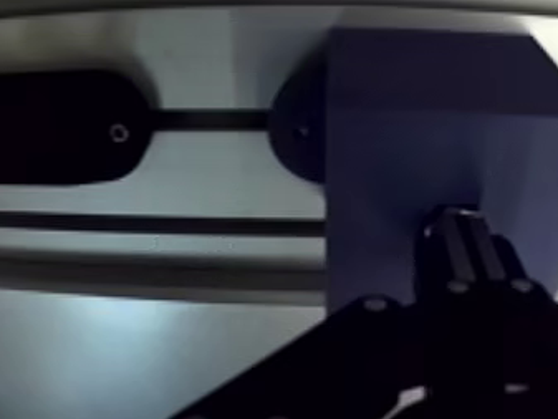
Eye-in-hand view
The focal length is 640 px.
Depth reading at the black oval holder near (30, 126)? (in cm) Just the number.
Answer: 23.5
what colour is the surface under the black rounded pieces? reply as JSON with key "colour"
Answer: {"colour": "silver-grey"}
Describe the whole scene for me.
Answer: A close view of a shiny grey metallic surface with dark horizontal slots or strips and black rounded pieces on it. A dark blue block covers much of the right side, with the black gripper in front of it at the lower right. The lighting is dim, with a bright reflection at the lower left.
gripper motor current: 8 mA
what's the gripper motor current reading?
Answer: The gripper motor current reads 8 mA.
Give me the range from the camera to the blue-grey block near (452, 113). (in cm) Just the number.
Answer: 15.9
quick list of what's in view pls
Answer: dark blue block, black rounded pieces, metallic surface, gripper
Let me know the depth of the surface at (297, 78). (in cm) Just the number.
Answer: 22.7
